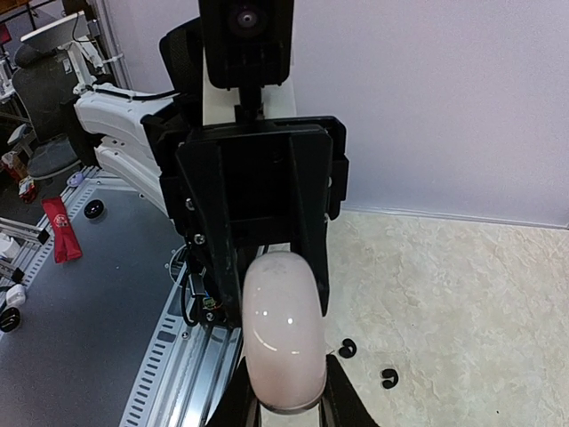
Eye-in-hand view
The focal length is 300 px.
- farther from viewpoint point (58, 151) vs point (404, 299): point (58, 151)
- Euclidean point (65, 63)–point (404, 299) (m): 2.259
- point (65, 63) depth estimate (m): 1.482
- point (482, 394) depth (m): 0.297
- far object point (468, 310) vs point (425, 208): point (425, 208)
